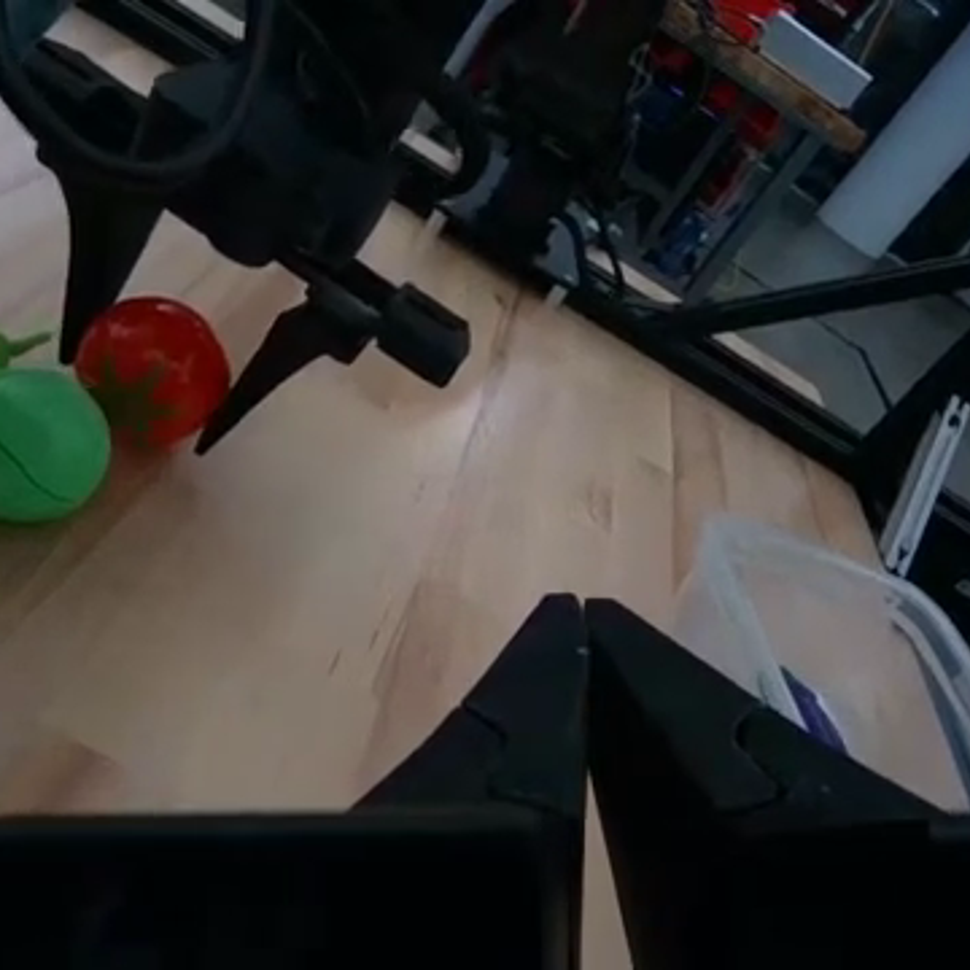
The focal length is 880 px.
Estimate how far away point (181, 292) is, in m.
0.433
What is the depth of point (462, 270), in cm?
64.2
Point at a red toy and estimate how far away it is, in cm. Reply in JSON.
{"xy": [154, 362], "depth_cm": 31.2}
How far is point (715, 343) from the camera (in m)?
0.759
